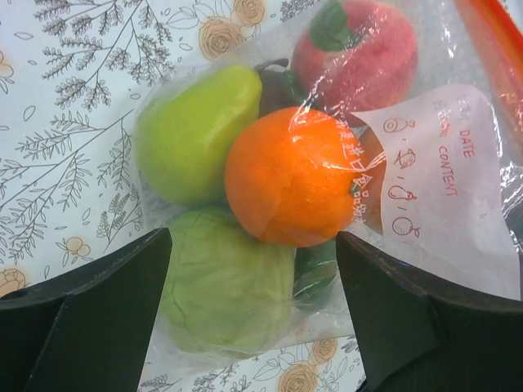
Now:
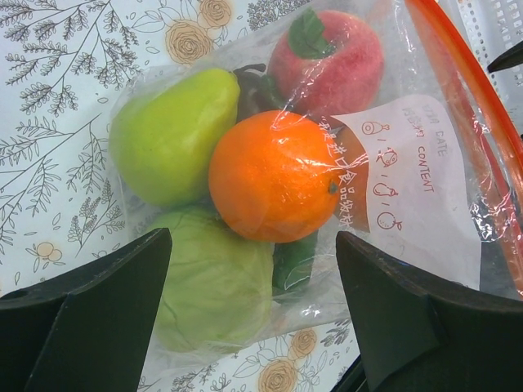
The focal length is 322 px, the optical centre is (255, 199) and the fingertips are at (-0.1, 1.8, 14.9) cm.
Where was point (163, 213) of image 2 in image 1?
[186, 212]
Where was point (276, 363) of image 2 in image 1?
[296, 367]
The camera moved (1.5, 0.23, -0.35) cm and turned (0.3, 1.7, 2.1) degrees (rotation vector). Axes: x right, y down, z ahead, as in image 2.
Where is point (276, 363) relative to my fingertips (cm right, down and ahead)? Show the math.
Same point in image 1: (296, 367)
Lens distortion: small
With the camera's turn undone = (296, 367) rotated by (-0.3, -1.7, -2.1) degrees = (293, 367)
Shift in x = 293 - 276 = 17 px
Pixels from centre = 293 - 255 = 38 px
Depth = (focal length * move right - pixels from centre * move ahead) / shift = (322 * 1.5 - 38 * (-0.35)) / 17 = (483 - (-13.3)) / 17 = 496.3 / 17 = 29.2 cm
Right of the camera ≈ 2.0 cm
Down from the camera ≈ 15.0 cm
Offset = (right, down, depth) - fingertips = (2.0, 15.0, 29.2) - (-0.1, 1.8, 14.9) = (2.1, 13.2, 14.3) cm
If I closed now, would that point be between the fingertips? no
